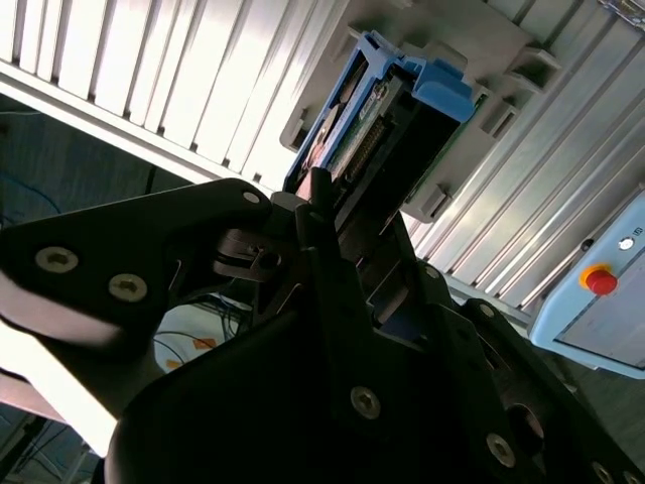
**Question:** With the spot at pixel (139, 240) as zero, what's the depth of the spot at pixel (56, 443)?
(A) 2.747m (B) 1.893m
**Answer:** (B) 1.893m

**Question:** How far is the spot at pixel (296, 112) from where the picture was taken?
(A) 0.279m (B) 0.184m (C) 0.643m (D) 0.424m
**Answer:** (D) 0.424m

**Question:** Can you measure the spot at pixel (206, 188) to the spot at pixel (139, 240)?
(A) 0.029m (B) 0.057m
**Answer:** (A) 0.029m

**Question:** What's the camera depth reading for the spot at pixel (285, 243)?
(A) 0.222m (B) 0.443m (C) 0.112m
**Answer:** (C) 0.112m

